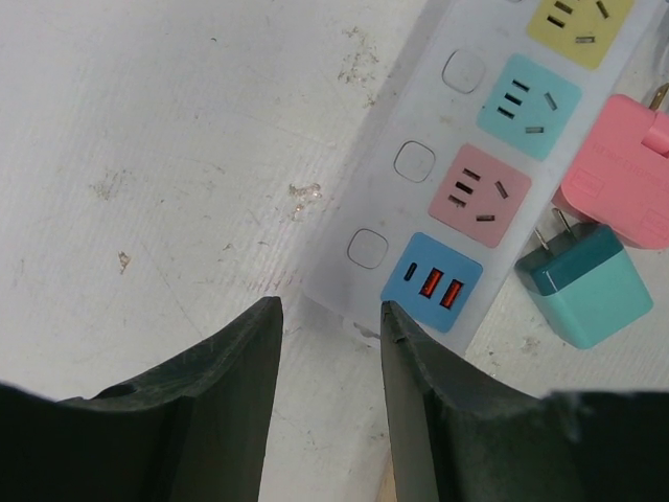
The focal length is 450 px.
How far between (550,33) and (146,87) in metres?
0.18

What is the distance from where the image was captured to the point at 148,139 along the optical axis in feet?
0.73

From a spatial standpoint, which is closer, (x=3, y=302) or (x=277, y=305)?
(x=277, y=305)

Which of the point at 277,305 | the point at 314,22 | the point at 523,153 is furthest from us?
the point at 314,22

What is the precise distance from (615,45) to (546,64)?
29 millimetres

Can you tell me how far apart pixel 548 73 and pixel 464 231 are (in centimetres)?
7.3

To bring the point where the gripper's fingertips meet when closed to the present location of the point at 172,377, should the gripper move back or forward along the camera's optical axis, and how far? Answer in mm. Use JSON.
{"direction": "back", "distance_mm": 67}

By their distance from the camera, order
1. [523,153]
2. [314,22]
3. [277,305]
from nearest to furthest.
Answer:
[277,305], [523,153], [314,22]

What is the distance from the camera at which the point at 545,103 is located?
18.5 centimetres

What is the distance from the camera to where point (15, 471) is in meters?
0.04

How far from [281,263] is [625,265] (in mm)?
157

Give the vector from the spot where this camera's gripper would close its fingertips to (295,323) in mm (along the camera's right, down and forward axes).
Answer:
(-18, 18, 79)

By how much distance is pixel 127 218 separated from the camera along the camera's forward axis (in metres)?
0.23

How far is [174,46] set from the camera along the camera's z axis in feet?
0.72

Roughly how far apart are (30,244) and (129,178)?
0.201ft

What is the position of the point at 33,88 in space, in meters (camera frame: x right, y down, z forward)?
(-0.147, -0.080, 0.224)

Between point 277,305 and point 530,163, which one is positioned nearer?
point 277,305

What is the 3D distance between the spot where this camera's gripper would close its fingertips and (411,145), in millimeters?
82

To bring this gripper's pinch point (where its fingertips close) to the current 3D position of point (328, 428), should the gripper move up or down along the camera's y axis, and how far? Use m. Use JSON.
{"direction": "down", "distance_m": 0.073}

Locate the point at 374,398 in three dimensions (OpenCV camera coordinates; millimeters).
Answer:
(21, 76, 230)

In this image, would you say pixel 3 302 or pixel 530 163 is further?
pixel 3 302

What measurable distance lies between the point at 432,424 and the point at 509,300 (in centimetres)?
18.4

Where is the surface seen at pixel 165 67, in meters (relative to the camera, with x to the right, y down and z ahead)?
(-0.081, -0.089, 0.221)

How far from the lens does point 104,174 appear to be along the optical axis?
0.742 feet

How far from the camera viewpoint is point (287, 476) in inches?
9.26

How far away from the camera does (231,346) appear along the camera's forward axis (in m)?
0.10

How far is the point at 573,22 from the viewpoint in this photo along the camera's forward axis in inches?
7.17
